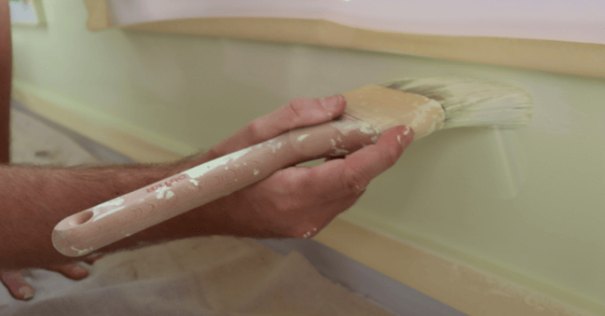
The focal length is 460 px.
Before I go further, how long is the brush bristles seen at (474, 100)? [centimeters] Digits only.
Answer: 8.0
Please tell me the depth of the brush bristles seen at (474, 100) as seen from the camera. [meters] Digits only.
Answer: 0.241
